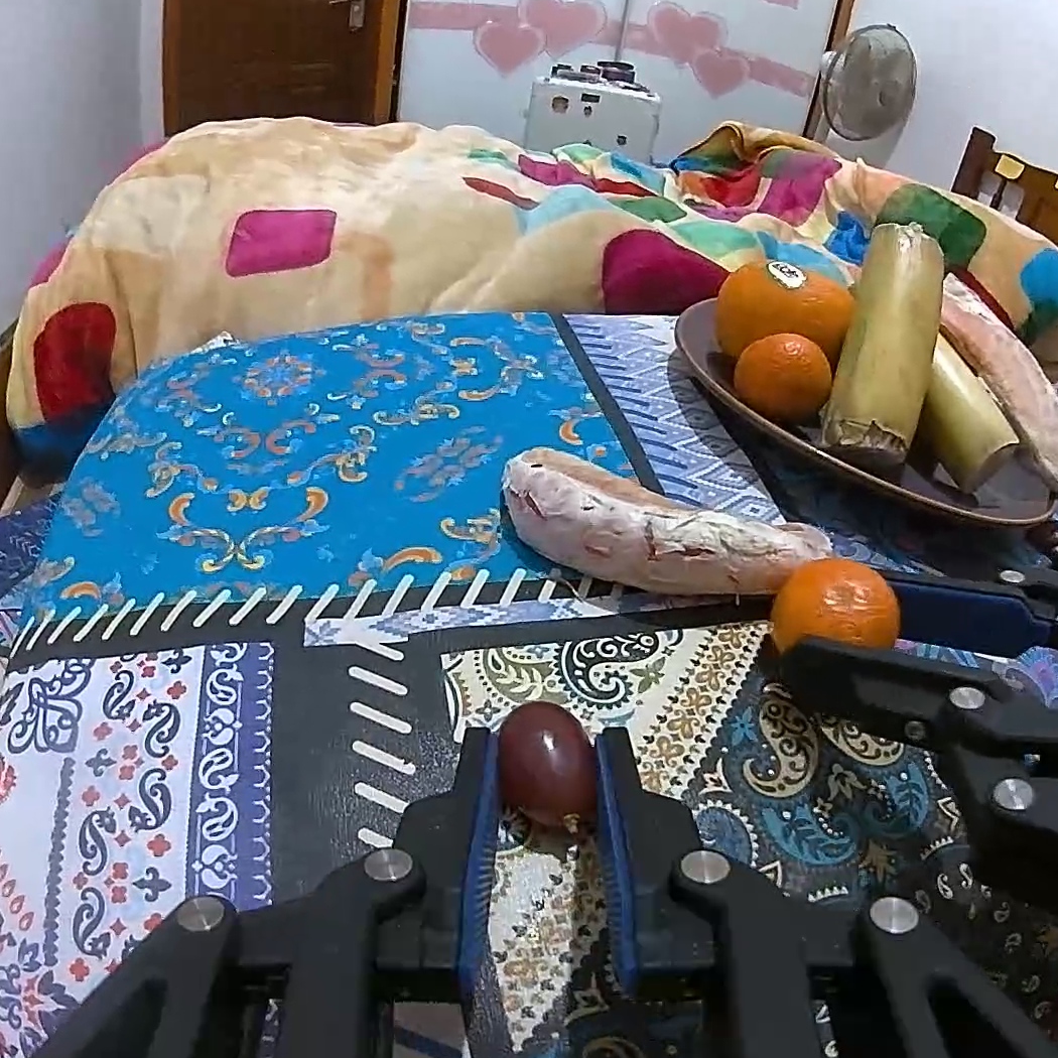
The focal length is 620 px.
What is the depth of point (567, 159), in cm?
86.1
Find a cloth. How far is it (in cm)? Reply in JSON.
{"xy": [658, 672], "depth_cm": 15.0}
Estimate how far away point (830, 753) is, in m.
0.14
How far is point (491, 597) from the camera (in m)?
0.16
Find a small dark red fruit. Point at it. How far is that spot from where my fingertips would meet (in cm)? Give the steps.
Where the fingertips would meet: at (549, 753), depth ≈ 13.1 cm
Small dark red fruit: at (545, 778), depth ≈ 11.4 cm
Ahead = object depth − fingertip depth = 11.4 − 13.1 = -1.7 cm
Right of the fingertips ≈ -0.1 cm
Down from the fingertips ≈ 0.1 cm
Distance = √(ahead² + right² + down²) = √((-1.7)² + (-0.1)² + 0.1²) = 1.7 cm
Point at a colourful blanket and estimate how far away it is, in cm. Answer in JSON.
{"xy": [368, 213], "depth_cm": 44.3}
